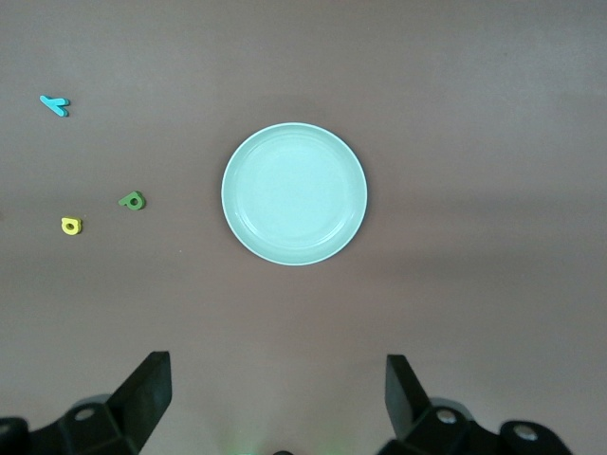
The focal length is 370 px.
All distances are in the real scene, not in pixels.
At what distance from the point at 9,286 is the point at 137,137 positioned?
326 millimetres

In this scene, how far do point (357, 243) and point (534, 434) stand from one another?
0.449 meters

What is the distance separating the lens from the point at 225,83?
0.483 metres

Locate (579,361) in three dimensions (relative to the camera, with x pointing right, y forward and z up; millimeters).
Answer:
(443, 587, -214)

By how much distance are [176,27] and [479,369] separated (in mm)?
675

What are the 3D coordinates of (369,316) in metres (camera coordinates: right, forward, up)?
(0.099, 0.574, -0.136)

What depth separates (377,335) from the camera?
0.583 meters

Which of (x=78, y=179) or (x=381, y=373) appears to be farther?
(x=381, y=373)

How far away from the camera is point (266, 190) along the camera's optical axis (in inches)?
20.36

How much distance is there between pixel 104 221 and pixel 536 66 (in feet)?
2.075

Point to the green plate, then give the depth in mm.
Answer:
[295, 193], 519 mm

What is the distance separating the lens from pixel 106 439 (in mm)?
95

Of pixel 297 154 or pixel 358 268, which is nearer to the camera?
pixel 297 154

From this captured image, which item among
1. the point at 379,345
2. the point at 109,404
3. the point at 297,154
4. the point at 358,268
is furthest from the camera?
the point at 379,345

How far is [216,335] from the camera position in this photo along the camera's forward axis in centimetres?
59.0

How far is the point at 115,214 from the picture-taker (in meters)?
0.537

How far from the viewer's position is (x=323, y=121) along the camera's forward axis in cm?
49.5

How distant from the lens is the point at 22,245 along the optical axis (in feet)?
1.811
